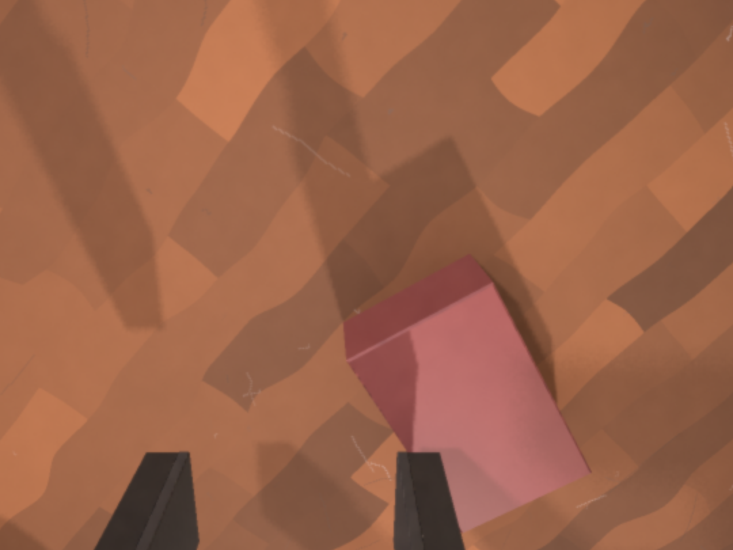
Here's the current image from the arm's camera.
Operator: What is the depth value of pixel (144, 11)?
Robot: 4.0 inches
Operator: The block located at (464, 391) and pixel (181, 338): distance?
Robot: 2.7 inches
Operator: How far back from the lens is pixel (181, 338)?
Robot: 5.0 inches
